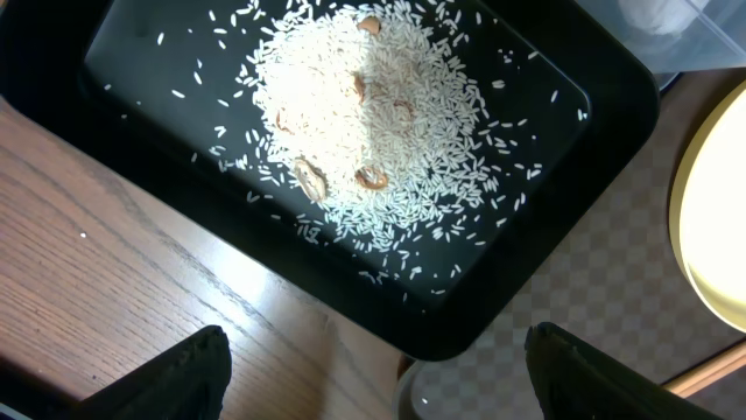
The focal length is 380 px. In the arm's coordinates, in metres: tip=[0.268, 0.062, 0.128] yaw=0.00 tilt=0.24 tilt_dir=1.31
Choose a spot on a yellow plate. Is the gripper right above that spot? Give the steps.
Yellow plate: at (708, 193)
Spot straight below the gripper: (360, 215)
Gap right in the image ~ 0.215 m
Gap up in the image ~ 0.016 m
Image right, in the arm's axes = (cos(yaw), sin(yaw)) = (cos(0.00), sin(0.00)) = (1.000, 0.000)
Image up, in the arm's axes = (-sin(yaw), cos(yaw)) = (0.000, 1.000)
Move = gap right * image right + gap up * image up = 0.215 * (1.000, 0.000) + 0.016 * (0.000, 1.000) = (0.215, 0.016) m
New position = tip + move = (0.268, 0.062) + (0.215, 0.016) = (0.483, 0.078) m
Distance to move = sqrt(0.215**2 + 0.016**2) = 0.216 m
Lined up (within 0.02 m)? 0.216 >= 0.02, so no
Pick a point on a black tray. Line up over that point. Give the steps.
Black tray: at (55, 77)
Spot straight below the gripper: (360, 215)
Gap right in the image ~ -0.157 m
Gap up in the image ~ 0.075 m
Image right, in the arm's axes = (cos(yaw), sin(yaw)) = (cos(0.00), sin(0.00)) = (1.000, 0.000)
Image up, in the arm's axes = (-sin(yaw), cos(yaw)) = (0.000, 1.000)
Move = gap right * image right + gap up * image up = -0.157 * (1.000, 0.000) + 0.075 * (0.000, 1.000) = (-0.157, 0.075) m
New position = tip + move = (0.268, 0.062) + (-0.157, 0.075) = (0.111, 0.137) m
Distance to move = sqrt((-0.157)**2 + 0.075**2) = 0.174 m
Lined up before the move (within 0.02 m)? 0.174 >= 0.02, so no
